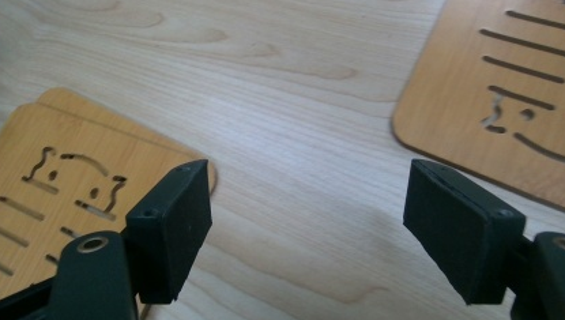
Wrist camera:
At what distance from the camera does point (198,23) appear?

19.1 centimetres

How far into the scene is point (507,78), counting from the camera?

14.3 centimetres

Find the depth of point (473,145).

13.7 centimetres

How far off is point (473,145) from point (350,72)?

7.0 centimetres

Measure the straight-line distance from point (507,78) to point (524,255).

11.5 centimetres

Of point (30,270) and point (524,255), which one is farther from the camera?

Point (30,270)

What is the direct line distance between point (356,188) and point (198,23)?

14.4 centimetres

